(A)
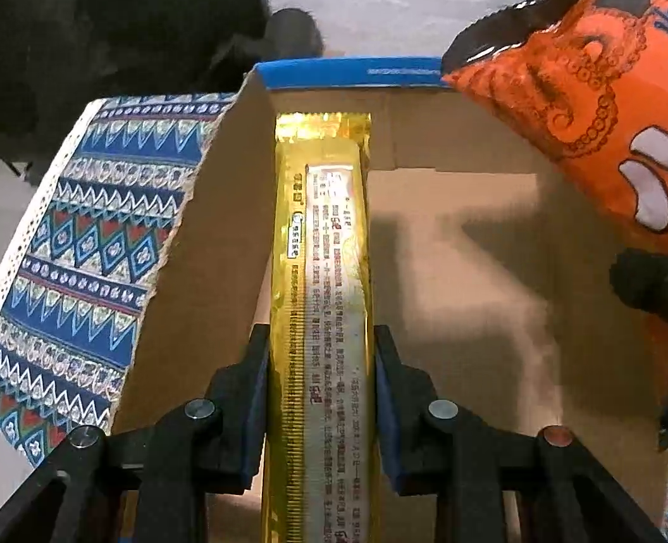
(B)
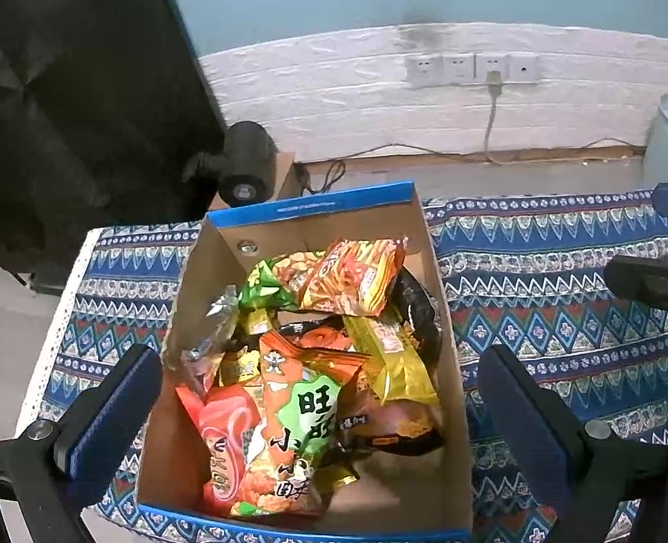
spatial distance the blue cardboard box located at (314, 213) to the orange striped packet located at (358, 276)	125 millimetres
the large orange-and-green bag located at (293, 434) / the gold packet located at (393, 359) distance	90 millimetres
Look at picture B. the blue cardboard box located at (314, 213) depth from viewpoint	394 millimetres
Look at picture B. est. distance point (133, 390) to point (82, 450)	28 millimetres
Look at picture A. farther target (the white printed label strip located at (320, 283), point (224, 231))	point (224, 231)
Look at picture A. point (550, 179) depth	263 millimetres
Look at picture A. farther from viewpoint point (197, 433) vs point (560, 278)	point (560, 278)
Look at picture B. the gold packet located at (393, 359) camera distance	277 millimetres
